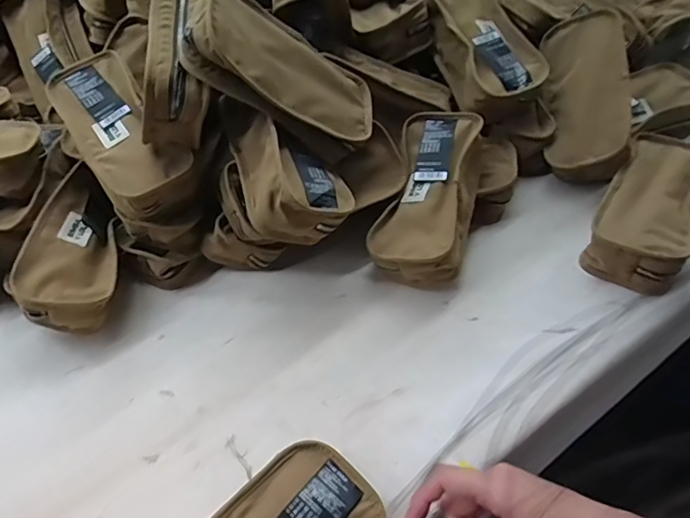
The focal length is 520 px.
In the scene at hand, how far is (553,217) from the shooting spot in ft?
1.970

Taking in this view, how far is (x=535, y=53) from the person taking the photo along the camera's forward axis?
0.615 meters

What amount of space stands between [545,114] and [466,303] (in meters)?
0.276

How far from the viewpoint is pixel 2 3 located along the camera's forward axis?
27.62 inches

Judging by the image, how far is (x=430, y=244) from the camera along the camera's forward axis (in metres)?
0.510

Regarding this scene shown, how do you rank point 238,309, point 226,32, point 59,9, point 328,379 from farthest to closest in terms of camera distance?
point 59,9 → point 238,309 → point 328,379 → point 226,32

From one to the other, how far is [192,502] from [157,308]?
0.689 ft

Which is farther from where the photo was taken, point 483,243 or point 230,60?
point 483,243

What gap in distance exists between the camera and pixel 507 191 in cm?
58.0

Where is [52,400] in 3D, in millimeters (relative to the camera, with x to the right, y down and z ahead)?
(-282, 137, 482)

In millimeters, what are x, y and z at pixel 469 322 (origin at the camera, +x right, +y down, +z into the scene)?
(123, 63, 522)

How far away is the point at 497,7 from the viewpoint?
0.657 m

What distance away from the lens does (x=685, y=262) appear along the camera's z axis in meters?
0.490

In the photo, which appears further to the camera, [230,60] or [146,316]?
[146,316]

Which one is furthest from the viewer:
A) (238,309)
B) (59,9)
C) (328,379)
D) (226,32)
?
(59,9)

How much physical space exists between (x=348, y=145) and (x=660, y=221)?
312 millimetres

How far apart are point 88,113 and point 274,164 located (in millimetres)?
226

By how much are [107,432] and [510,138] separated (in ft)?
1.736

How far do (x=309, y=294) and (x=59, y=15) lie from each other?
549 millimetres

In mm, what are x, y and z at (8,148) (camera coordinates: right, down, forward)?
(-351, -115, 520)

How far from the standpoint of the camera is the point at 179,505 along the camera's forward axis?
41.9 cm

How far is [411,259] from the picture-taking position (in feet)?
1.639

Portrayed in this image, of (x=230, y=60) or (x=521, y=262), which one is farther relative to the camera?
(x=521, y=262)
